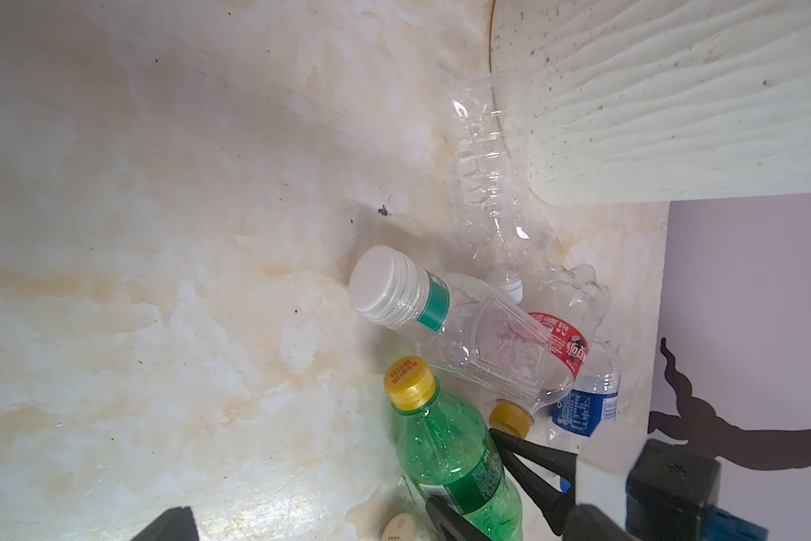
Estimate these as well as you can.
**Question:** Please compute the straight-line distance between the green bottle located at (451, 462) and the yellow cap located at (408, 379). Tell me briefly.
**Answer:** 55mm or so.

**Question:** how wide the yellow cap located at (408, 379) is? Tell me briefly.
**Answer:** roughly 30mm

